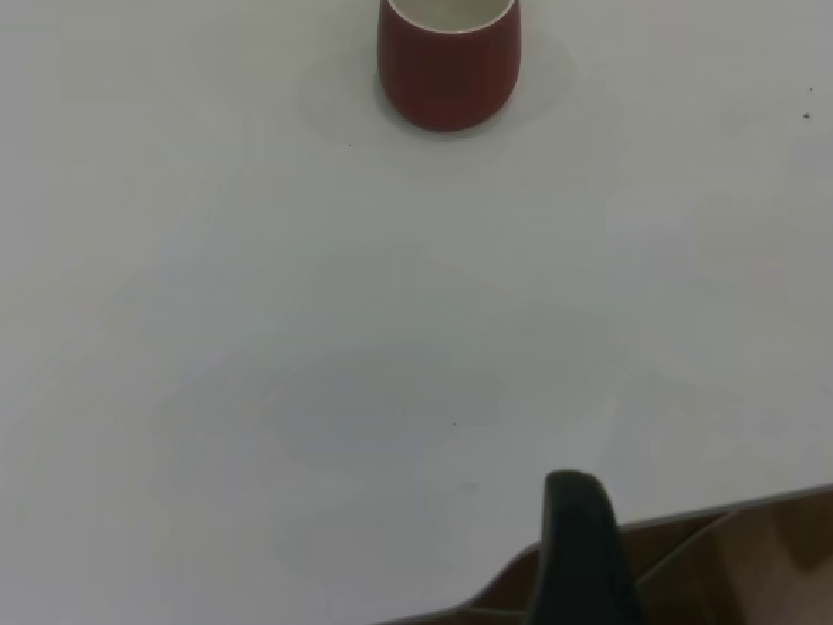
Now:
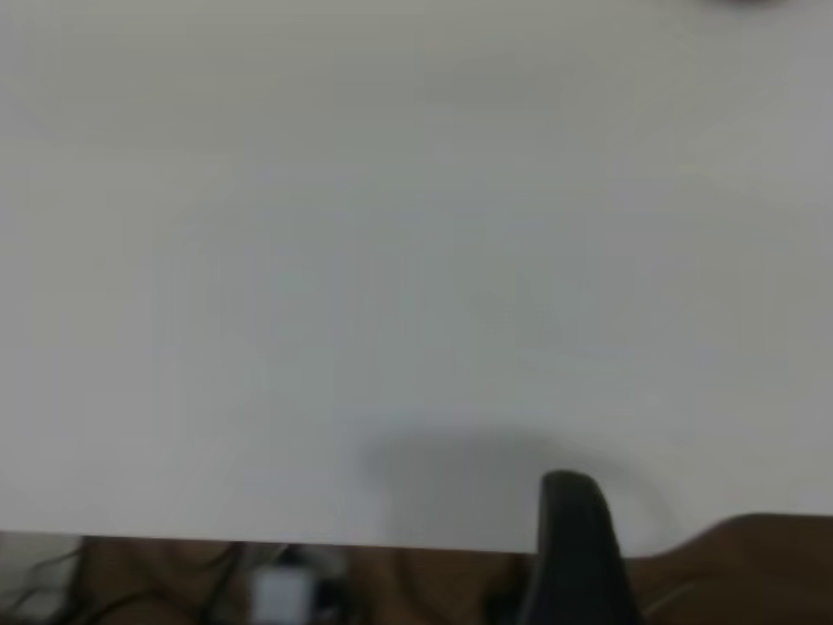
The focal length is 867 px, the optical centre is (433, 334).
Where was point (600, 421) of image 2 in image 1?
[394, 485]
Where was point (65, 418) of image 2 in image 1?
out of view
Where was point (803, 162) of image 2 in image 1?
[518, 245]
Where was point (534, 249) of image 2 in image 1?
[308, 349]
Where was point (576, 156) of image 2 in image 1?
[333, 269]
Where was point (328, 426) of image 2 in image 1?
[125, 551]
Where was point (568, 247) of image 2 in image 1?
[338, 342]
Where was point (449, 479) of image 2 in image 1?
[257, 575]
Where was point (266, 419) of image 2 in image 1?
[58, 559]
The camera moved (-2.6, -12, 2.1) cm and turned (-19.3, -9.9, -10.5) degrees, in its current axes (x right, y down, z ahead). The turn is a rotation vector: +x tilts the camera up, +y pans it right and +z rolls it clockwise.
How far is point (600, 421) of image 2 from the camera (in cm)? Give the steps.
In image 1: (394, 485)
Lens distortion: small
Without the rotation = (394, 485) rotated by (19.3, 9.9, 10.5) degrees = (545, 195)
Disparity in y = 195 - 421 = -226 px
Pixels from centre = 195 - 334 = -139 px
Depth = (focal length * move down - pixels from centre * move ahead) / disparity = (867 * (-12) - (-139) * 2.1) / (-226) = (-10404 - (-291.9)) / (-226) = -10112.1 / (-226) = 44.7 cm
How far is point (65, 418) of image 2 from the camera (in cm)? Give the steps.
In image 1: out of view, so can't triangulate
Depth by eye ≈ 48.2 cm
